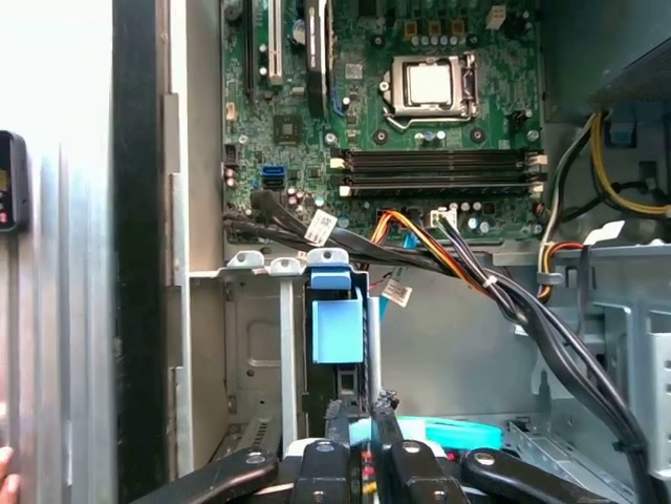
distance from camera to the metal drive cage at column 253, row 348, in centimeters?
about 32.3 centimeters

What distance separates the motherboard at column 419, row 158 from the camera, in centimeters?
about 31.0 centimeters

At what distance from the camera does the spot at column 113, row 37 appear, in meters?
about 0.157 meters

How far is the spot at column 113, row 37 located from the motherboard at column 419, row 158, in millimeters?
about 213 millimeters

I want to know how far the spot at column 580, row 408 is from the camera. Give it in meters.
about 0.284 meters

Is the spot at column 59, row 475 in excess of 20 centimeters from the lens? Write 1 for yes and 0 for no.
1

